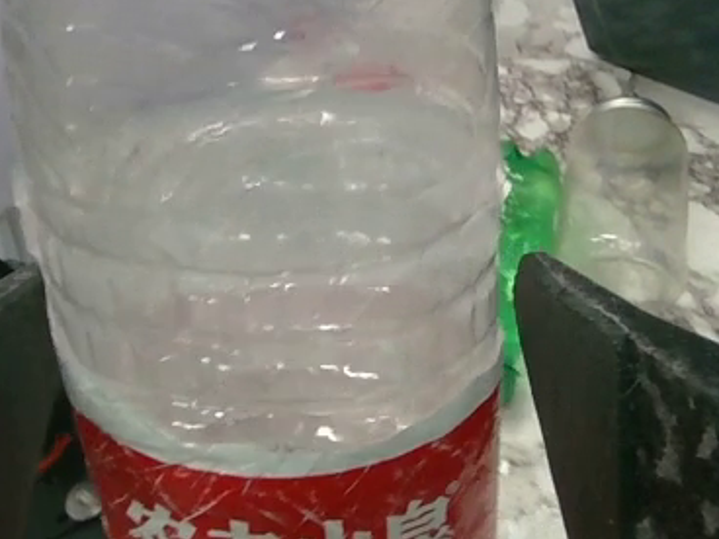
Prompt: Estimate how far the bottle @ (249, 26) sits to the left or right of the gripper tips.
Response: Relative to the jaws, the side-to-side position of the bottle @ (249, 26) is 0.3 centimeters to the left.

